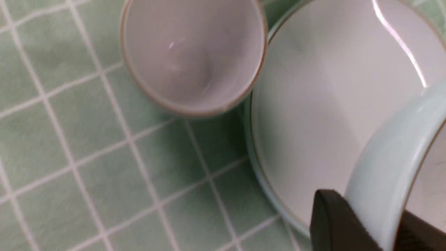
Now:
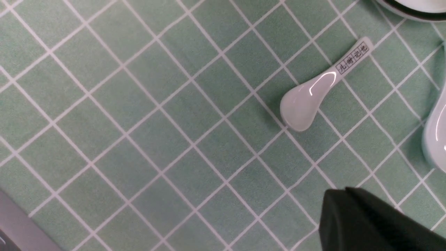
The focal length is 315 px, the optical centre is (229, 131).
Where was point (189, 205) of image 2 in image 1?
out of view
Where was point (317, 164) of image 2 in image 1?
out of view
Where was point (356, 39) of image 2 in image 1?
out of view
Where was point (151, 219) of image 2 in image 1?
out of view
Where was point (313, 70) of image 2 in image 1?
out of view
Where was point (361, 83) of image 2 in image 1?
out of view
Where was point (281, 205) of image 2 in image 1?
out of view
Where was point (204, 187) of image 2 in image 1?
out of view
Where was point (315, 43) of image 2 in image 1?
out of view
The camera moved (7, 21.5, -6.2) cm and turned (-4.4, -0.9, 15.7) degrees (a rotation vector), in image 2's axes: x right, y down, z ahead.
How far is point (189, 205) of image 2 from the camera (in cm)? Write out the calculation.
Match in image 1: out of view, so can't triangulate
Estimated depth ≈ 30.2 cm
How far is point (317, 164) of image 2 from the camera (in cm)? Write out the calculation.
Match in image 1: out of view, so can't triangulate
Estimated depth ≈ 32.2 cm
